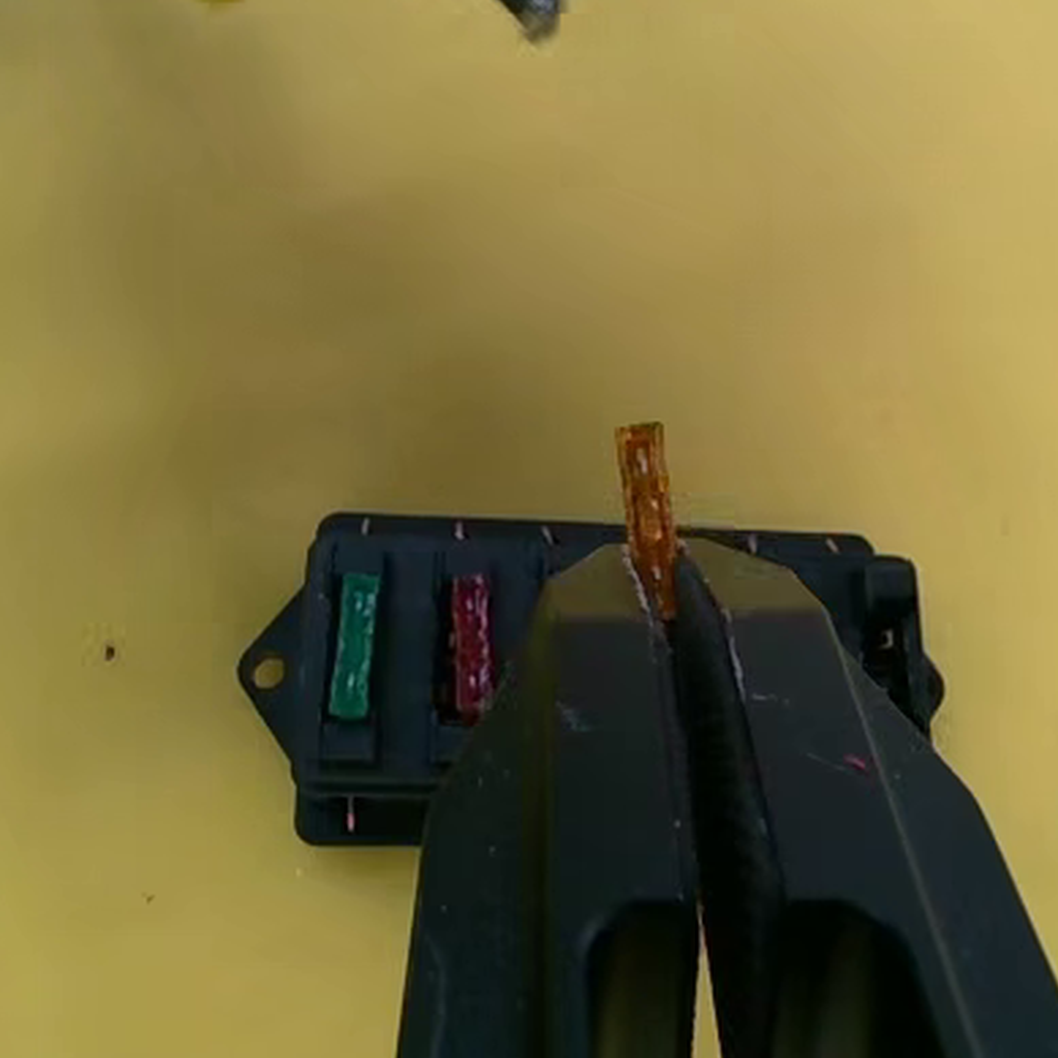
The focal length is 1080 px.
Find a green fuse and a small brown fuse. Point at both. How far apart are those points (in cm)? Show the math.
Green fuse: at (357, 613), depth ≈ 15.3 cm
Small brown fuse: at (643, 439), depth ≈ 10.6 cm
Difference in the image plane ≈ 4.3 cm
Depth difference = 15.3 − 10.6 = 4.7 cm
Straight-line distance = √(difference in the image plane² + depth difference²) = √(4.3² + 4.7²) = 6.4 cm
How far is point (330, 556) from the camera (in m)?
0.16
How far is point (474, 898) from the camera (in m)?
0.06
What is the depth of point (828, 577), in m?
0.17
